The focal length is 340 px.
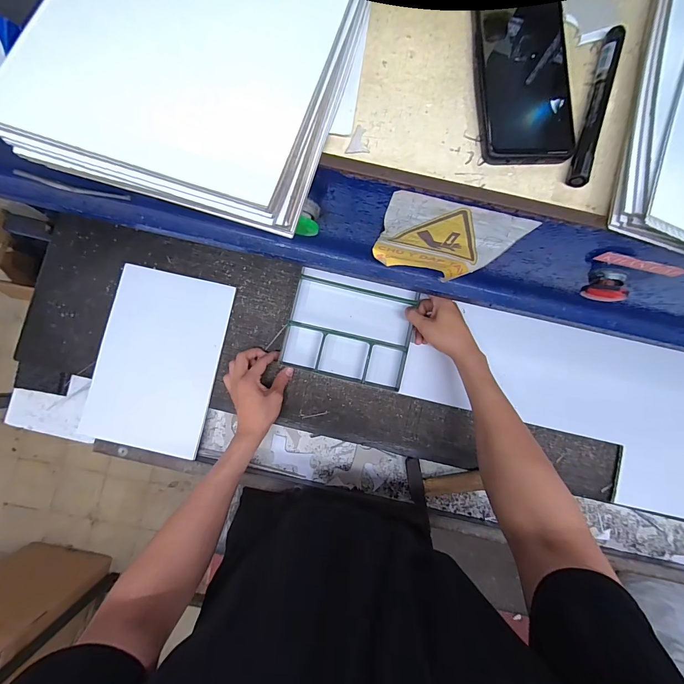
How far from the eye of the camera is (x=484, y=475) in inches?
16.87

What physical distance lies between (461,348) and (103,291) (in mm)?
614

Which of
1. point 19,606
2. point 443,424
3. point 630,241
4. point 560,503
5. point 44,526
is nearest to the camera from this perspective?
point 630,241

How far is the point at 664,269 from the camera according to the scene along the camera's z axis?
12.40 inches

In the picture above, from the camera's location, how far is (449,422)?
0.586 m

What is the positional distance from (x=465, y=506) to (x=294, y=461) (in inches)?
12.26

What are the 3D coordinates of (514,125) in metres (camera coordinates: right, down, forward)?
(0.291, -0.365, 0.572)

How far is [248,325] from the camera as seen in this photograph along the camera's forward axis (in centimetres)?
59.2

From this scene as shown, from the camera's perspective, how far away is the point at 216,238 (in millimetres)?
475

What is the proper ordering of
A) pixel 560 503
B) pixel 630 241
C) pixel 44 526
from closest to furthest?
pixel 630 241
pixel 560 503
pixel 44 526

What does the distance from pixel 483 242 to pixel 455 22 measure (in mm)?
193

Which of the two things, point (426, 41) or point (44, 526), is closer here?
point (426, 41)

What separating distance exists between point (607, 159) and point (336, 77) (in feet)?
0.787

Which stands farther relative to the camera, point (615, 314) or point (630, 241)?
point (615, 314)

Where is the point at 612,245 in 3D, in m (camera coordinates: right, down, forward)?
(0.235, -0.084, 0.295)

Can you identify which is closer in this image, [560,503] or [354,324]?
[560,503]

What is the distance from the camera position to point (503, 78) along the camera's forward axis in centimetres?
56.9

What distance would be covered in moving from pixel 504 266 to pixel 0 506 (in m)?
2.111

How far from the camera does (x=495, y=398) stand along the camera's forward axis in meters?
0.443

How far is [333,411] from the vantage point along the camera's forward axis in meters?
0.581

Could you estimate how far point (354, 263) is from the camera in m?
0.467

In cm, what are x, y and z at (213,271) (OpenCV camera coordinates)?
(-22.6, -12.3, 59.5)

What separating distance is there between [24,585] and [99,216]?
139.5cm
